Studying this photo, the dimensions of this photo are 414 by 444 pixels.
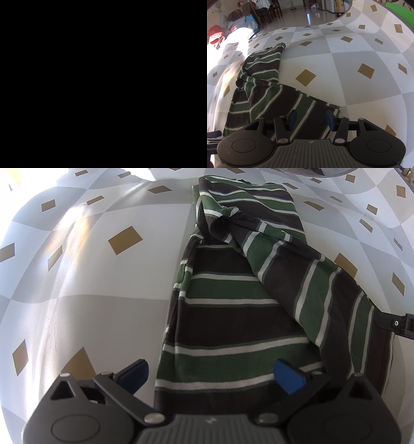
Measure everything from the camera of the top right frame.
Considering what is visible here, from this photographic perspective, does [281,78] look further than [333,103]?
Yes

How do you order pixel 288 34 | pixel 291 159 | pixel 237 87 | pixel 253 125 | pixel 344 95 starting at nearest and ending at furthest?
pixel 291 159, pixel 253 125, pixel 344 95, pixel 237 87, pixel 288 34

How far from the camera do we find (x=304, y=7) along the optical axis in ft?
9.952

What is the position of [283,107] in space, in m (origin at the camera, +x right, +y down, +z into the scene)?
(-0.059, 0.038, 0.199)

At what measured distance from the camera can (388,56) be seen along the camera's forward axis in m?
0.264

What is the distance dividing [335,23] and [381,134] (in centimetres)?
75.2

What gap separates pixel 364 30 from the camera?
0.422 meters

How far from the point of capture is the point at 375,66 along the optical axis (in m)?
0.243

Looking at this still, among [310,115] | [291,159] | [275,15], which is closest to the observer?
[291,159]

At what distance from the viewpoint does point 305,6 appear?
9.807 feet

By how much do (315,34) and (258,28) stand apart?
6.235 ft

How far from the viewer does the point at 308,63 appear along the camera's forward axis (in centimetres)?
28.6

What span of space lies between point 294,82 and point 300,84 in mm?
18

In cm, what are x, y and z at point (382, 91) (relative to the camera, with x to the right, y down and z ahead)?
(18.0, 0.4, 19.5)

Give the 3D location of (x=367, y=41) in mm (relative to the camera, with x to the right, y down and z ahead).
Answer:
(248, -212, 328)

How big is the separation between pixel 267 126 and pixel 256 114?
0.423 ft

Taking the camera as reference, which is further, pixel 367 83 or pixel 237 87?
pixel 237 87

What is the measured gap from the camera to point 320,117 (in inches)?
7.11

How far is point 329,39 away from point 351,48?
0.107 metres

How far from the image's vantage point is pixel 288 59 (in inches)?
12.34

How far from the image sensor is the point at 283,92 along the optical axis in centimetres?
21.3

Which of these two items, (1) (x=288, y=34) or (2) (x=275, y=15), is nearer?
(1) (x=288, y=34)

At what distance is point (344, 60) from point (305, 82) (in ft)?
0.463
